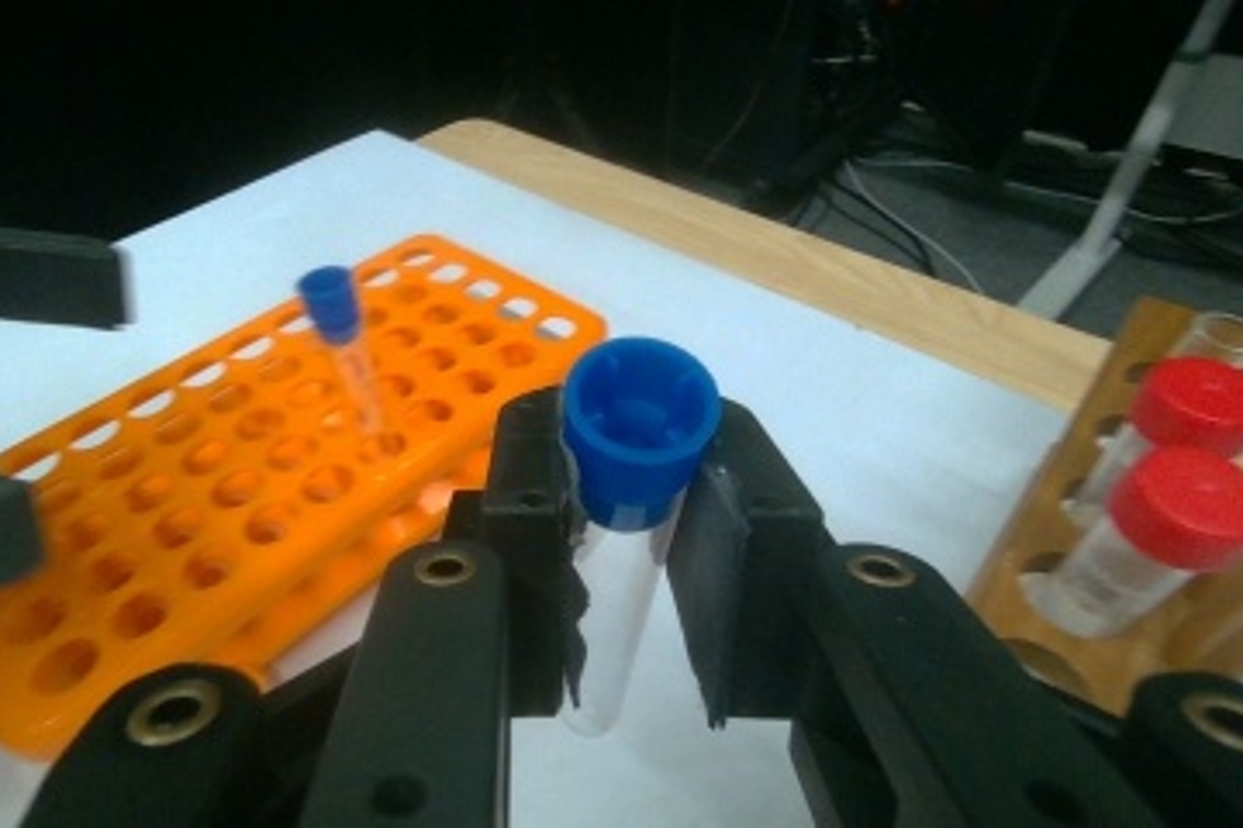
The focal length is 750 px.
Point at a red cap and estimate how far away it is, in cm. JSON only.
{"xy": [1189, 505], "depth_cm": 13.0}
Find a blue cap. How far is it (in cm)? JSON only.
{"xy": [643, 405], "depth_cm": 8.4}
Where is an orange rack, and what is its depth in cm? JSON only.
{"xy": [233, 508], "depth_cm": 24.8}
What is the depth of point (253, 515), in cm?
24.6
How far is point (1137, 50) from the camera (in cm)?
161.2
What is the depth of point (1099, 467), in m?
0.175
